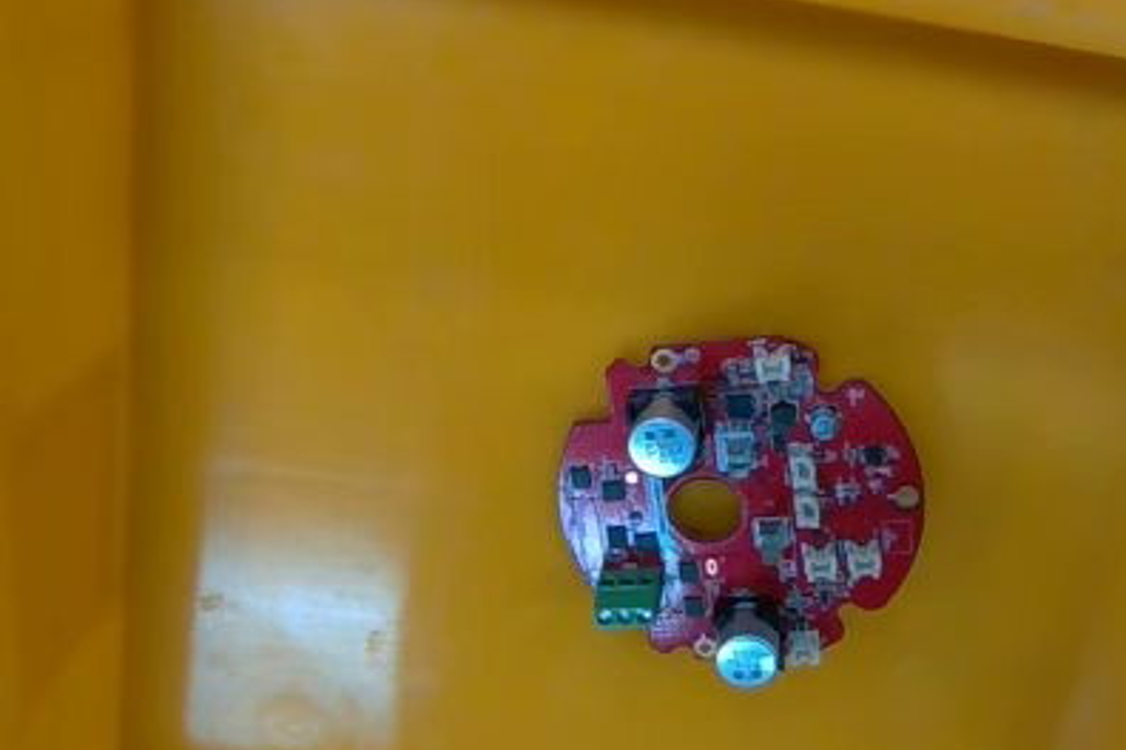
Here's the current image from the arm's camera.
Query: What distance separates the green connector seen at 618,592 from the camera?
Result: 28.4 cm.
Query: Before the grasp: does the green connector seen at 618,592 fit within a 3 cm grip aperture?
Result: Yes.
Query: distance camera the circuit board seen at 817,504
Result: 27.6 cm.
